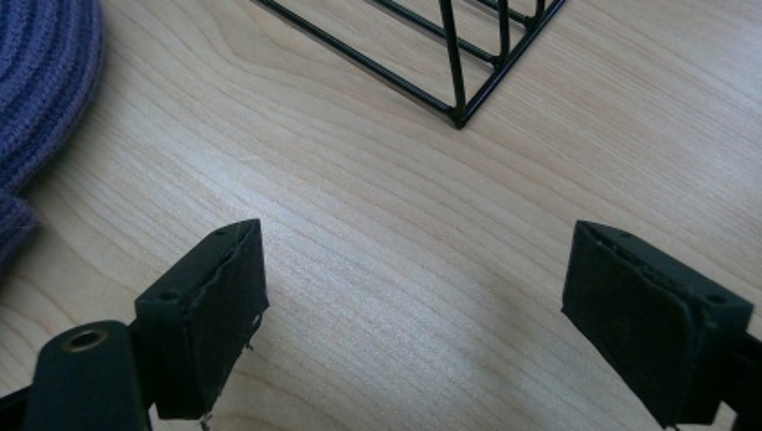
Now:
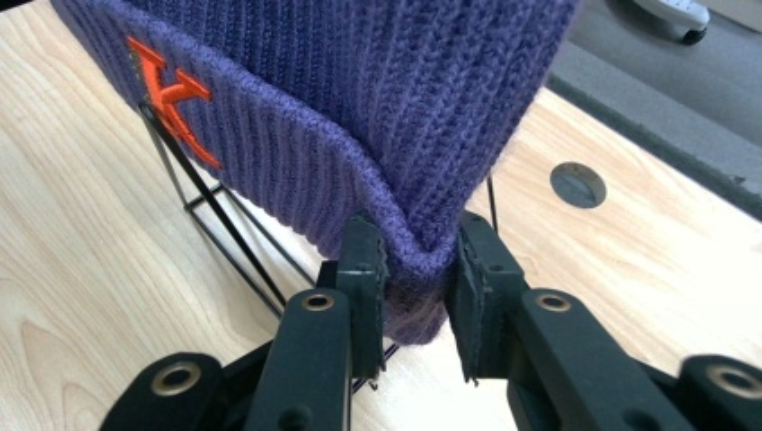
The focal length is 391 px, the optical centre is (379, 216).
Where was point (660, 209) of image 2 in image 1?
out of view
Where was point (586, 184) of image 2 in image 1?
out of view
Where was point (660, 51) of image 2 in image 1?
out of view
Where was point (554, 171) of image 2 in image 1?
out of view
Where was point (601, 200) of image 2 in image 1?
out of view
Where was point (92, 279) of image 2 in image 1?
out of view
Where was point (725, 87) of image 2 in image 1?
out of view
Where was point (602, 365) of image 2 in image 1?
on the gripper
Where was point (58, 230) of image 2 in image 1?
out of view
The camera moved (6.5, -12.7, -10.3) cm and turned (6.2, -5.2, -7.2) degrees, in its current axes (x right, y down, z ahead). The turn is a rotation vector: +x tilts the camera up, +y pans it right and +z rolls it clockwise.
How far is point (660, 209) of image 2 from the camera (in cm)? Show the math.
Same point in image 1: out of view, so can't triangulate
Depth by eye ≈ 33.0 cm
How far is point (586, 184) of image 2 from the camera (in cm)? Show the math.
Same point in image 1: out of view, so can't triangulate
Depth by eye ≈ 33.9 cm
